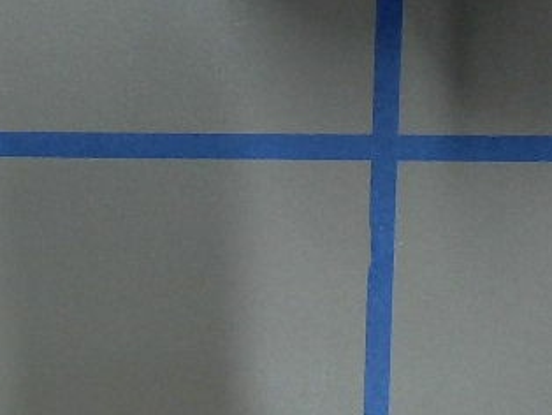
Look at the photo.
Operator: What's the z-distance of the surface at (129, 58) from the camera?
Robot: Roughly 32.2 centimetres.
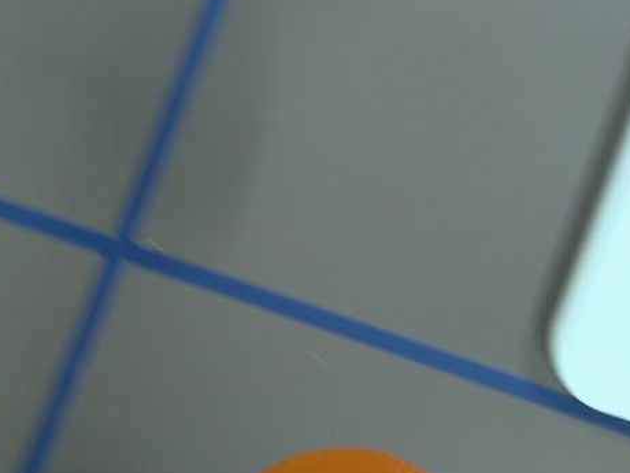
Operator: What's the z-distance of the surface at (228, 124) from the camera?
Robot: Roughly 31.9 centimetres.
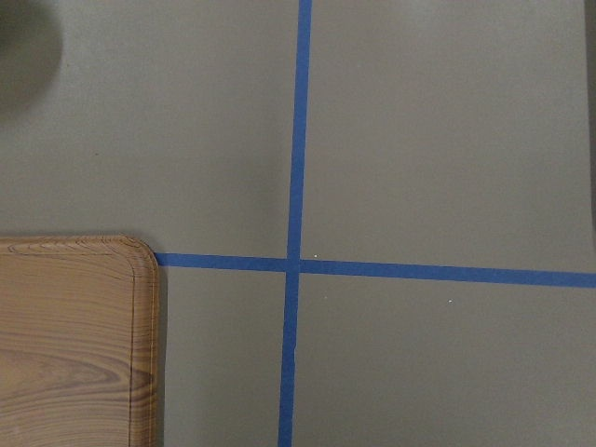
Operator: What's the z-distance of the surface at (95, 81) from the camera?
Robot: Roughly 35.8 centimetres.
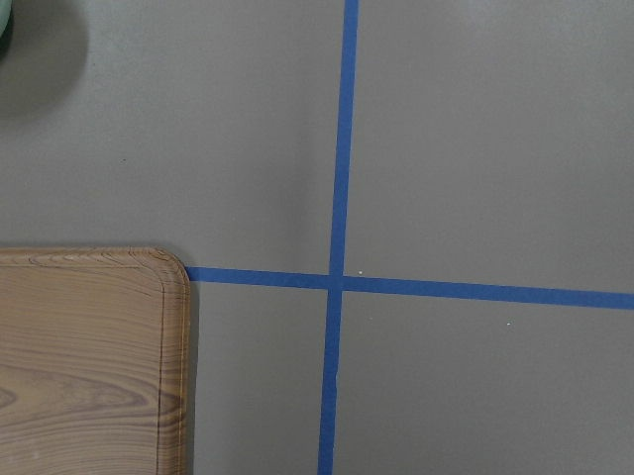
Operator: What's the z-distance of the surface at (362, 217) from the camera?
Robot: Roughly 31.9 centimetres.
